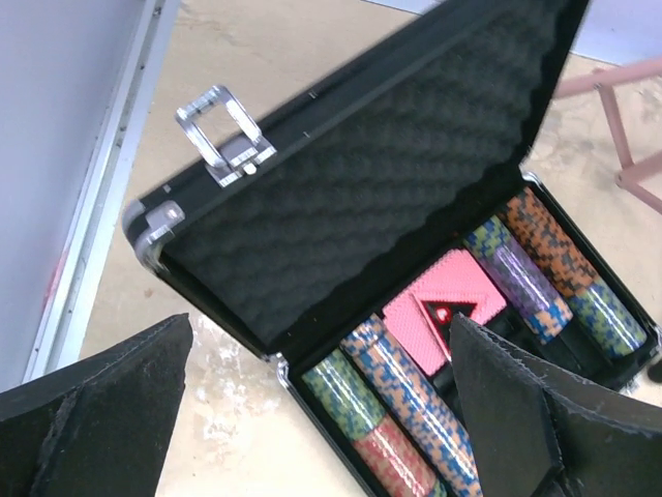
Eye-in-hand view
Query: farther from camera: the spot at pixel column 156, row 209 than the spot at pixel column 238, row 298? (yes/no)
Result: No
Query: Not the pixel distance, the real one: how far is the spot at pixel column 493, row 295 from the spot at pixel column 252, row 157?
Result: ~29.1 centimetres
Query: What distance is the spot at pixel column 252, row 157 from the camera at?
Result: ~18.5 centimetres
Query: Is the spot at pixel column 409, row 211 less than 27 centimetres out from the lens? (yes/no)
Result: No
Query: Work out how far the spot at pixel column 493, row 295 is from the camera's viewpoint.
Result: ~39.8 centimetres
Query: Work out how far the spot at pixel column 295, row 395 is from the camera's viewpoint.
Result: ~35.9 centimetres
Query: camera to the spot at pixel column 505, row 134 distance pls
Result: ~36.3 centimetres
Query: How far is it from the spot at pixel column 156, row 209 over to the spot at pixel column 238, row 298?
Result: ~10.8 centimetres
